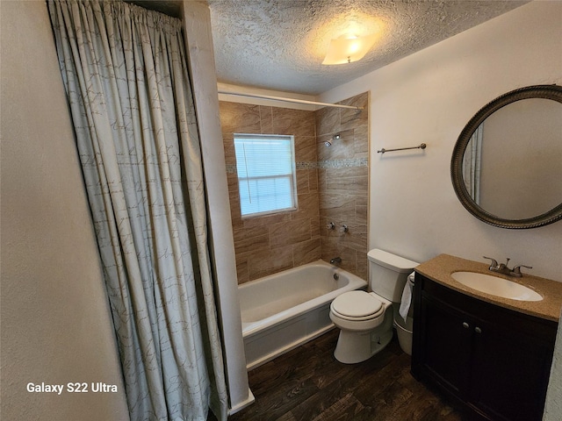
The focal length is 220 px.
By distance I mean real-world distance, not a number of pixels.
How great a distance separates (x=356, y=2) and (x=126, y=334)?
2.12 m

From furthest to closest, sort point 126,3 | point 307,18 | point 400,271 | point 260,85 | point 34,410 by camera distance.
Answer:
point 260,85, point 400,271, point 307,18, point 126,3, point 34,410

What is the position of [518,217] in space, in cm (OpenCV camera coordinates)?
(147, 4, 138)

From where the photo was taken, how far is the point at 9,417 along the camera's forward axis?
1.40 feet

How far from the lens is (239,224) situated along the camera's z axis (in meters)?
2.52

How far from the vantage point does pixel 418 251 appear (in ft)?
6.46

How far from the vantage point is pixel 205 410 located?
1405mm

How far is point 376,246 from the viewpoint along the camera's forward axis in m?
2.31

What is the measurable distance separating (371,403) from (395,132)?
2087 mm

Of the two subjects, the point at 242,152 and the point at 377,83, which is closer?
the point at 377,83

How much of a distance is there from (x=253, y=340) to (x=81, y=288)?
1.35 meters

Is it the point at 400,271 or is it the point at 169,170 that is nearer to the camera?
the point at 169,170

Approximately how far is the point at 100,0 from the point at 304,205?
92.7 inches

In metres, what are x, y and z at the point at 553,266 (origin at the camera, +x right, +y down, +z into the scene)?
(1.59, 0.33, 1.31)

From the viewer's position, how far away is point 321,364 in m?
1.85

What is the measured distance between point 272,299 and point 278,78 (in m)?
2.44

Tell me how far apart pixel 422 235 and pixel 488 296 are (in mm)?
758

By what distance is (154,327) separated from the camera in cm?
122

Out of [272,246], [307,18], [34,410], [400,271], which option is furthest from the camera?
[272,246]

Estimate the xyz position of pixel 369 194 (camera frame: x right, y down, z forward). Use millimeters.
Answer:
(907, -167, 2301)

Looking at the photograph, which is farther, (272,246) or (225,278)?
(272,246)

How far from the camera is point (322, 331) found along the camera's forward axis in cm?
218

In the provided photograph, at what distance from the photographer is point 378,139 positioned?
6.97ft
